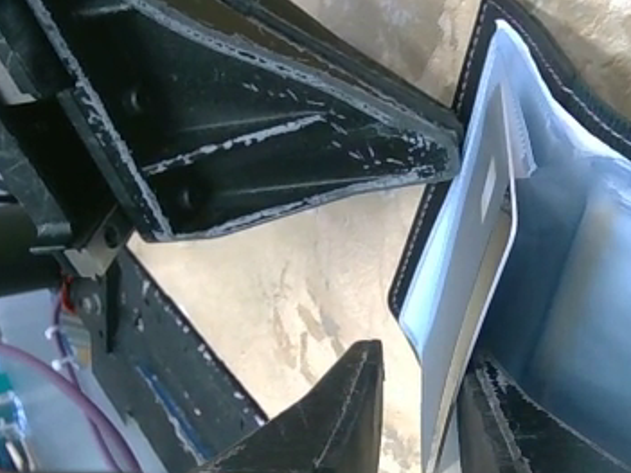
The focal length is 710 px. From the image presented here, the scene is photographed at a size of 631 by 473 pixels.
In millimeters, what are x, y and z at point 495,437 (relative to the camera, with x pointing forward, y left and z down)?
(89, -23, 26)

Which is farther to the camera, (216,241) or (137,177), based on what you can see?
(216,241)

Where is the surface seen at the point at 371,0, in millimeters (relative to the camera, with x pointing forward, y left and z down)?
(216, -17, -71)

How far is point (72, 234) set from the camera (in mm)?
183

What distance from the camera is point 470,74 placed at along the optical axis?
0.590ft

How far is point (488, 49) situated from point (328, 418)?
10.9 centimetres

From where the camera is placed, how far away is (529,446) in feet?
0.28

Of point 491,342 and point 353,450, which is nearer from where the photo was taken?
point 353,450

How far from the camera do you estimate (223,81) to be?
0.18m

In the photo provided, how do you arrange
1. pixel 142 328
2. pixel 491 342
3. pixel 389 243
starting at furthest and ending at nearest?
pixel 142 328, pixel 389 243, pixel 491 342

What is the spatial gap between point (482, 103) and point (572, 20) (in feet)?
0.09

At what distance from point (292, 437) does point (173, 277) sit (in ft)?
1.02

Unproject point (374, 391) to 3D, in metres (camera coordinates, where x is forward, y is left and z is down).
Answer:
(0.135, -0.012, 0.030)

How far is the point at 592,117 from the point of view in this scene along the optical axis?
0.14 metres

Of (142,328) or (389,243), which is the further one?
(142,328)

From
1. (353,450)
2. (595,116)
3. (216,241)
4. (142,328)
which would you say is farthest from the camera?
(142,328)

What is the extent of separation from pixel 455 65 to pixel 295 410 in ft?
0.39

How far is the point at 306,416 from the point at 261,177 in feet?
0.34

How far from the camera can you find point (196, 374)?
0.39m

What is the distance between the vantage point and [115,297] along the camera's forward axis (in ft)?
1.52

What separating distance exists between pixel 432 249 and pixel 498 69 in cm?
5.9

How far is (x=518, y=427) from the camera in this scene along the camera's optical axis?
9.1 cm

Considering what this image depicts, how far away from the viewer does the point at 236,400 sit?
0.35m
